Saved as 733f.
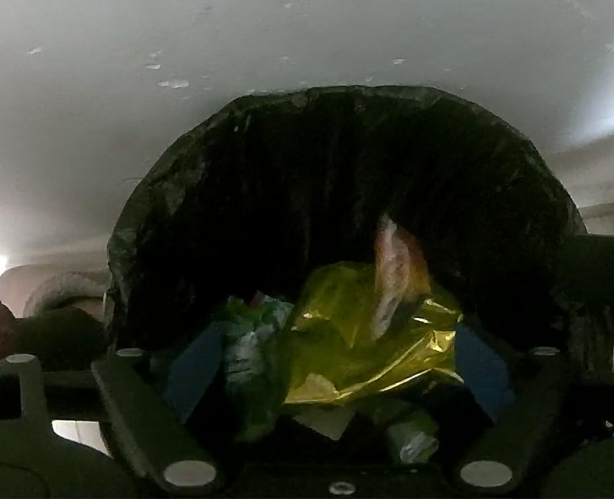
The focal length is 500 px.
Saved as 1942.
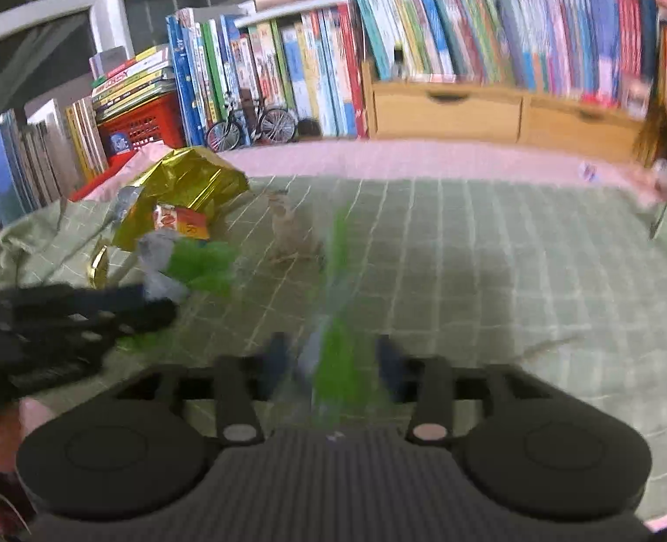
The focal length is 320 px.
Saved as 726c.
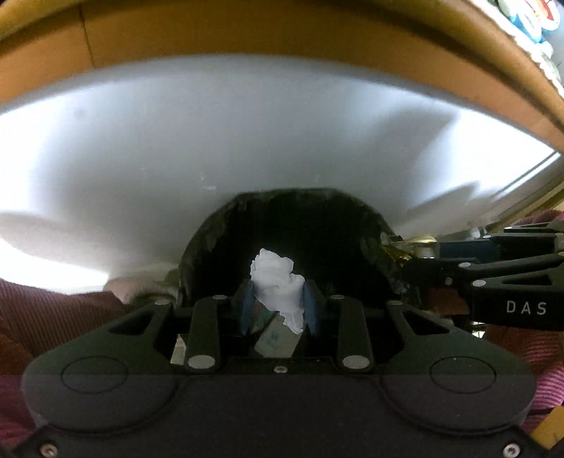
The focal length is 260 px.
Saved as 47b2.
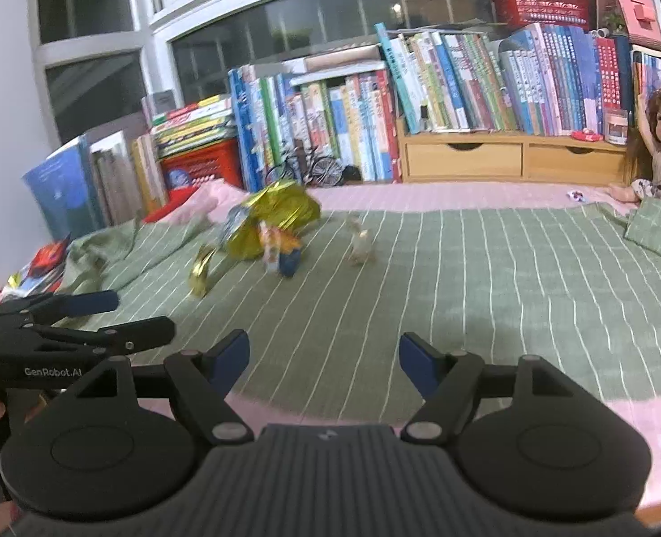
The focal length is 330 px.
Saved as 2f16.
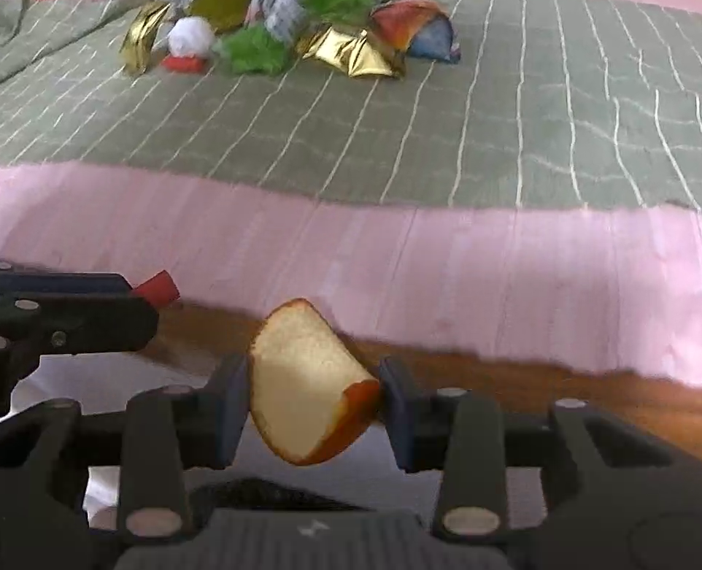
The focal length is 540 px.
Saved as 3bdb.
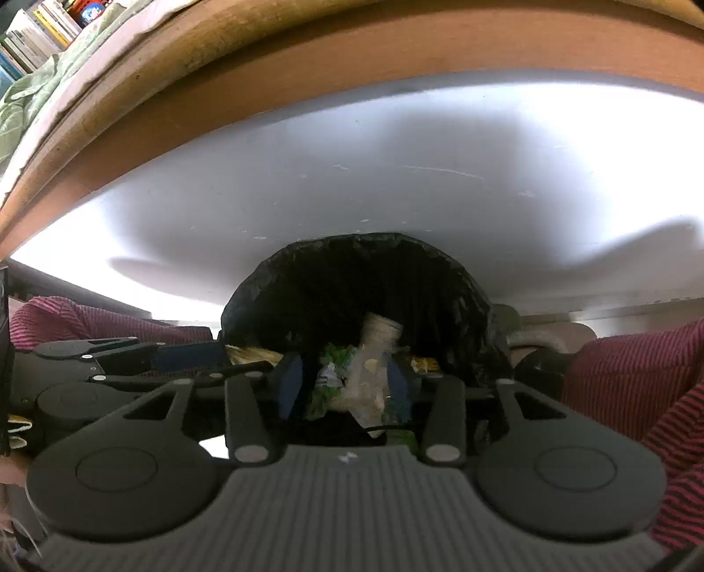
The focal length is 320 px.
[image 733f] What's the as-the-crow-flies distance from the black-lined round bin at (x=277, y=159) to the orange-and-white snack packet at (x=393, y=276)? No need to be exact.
Around 0.12 metres.
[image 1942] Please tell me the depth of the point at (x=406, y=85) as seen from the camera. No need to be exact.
Around 0.43 metres.
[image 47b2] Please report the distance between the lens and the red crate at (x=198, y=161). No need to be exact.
Around 0.72 metres.
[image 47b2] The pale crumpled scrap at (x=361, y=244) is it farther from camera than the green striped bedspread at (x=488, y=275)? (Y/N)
Y.
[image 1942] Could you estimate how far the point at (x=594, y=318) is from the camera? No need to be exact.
Around 0.18 metres.
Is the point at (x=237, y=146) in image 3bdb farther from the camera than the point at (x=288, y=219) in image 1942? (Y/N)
N.
